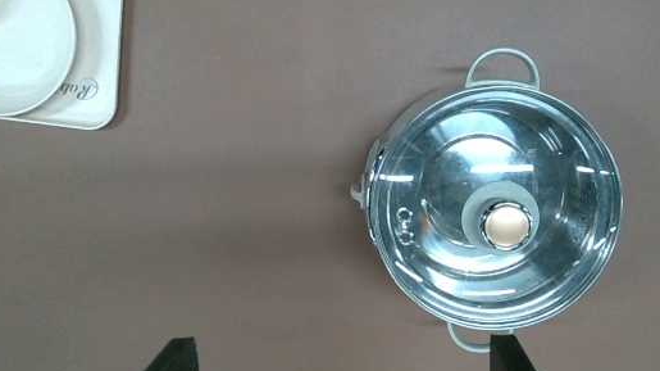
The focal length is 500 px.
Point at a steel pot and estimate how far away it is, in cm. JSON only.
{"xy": [490, 190], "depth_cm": 44.5}
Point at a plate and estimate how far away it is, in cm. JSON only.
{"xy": [19, 55], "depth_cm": 59.9}
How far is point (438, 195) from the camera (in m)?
0.580
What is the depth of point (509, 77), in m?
0.585
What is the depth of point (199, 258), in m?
0.623
